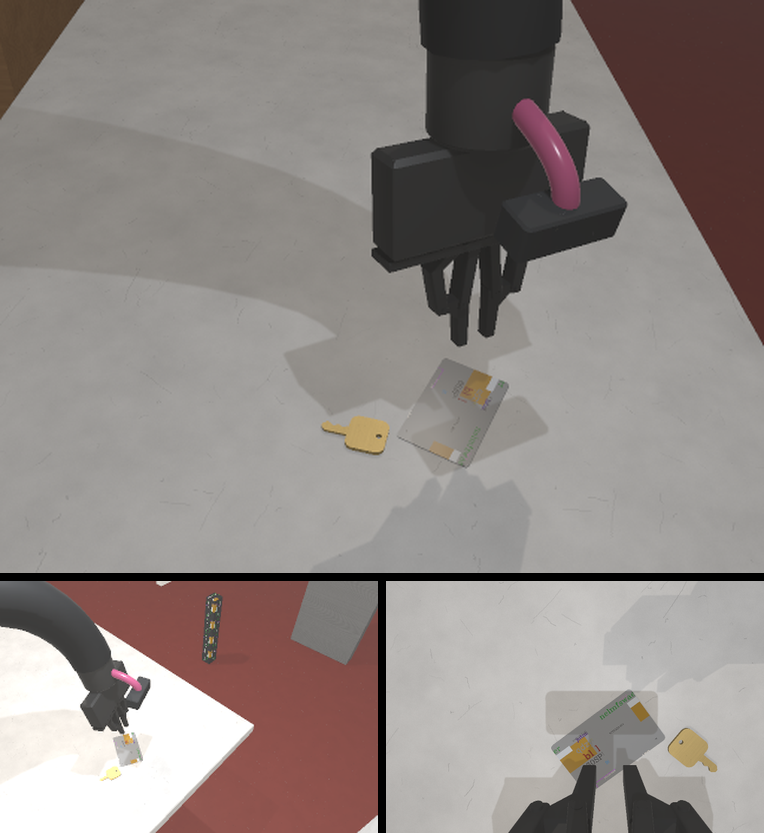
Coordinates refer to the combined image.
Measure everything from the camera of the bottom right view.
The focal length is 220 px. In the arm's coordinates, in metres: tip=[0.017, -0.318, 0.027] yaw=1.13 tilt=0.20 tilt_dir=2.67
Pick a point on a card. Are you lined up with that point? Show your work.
Card: pixel (609, 738)
Going straight down, the gripper lands at: (608, 739)
Error right in the picture: about 0.000 m
Error up in the picture: about 0.000 m
Picture right, in the arm's axes = (cos(yaw), sin(yaw)) = (cos(1.13), sin(1.13)) = (0.427, 0.904)
Picture up, in the arm's axes = (-sin(yaw), cos(yaw)) = (-0.904, 0.427)
Move = error right * picture right + error up * picture up = 0.000 * (0.427, 0.904) + 0.000 * (-0.904, 0.427) = (0.000, 0.000) m
Target = tip + move = (0.017, -0.318) + (0.000, 0.000) = (0.017, -0.318) m
Distance to move = sqrt(0.000^2 + 0.000^2) = 0.000 m
Lined up (within 0.02 m)? 0.000 < 0.02, so yes
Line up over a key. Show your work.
Key: pixel (690, 750)
Going straight down, the gripper lands at: (608, 739)
Error right in the picture: about 0.070 m
Error up in the picture: about -0.009 m
Picture right, in the arm's axes = (cos(yaw), sin(yaw)) = (cos(1.13), sin(1.13)) = (0.427, 0.904)
Picture up, in the arm's axes = (-sin(yaw), cos(yaw)) = (-0.904, 0.427)
Move = error right * picture right + error up * picture up = 0.070 * (0.427, 0.904) + (-0.009) * (-0.904, 0.427) = (0.038, 0.059) m
Target = tip + move = (0.017, -0.318) + (0.038, 0.059) = (0.055, -0.259) m
Distance to move = sqrt(0.038^2 + 0.059^2) = 0.070 m
Already lined up (within 0.02 m)? 0.070 >= 0.02, so no
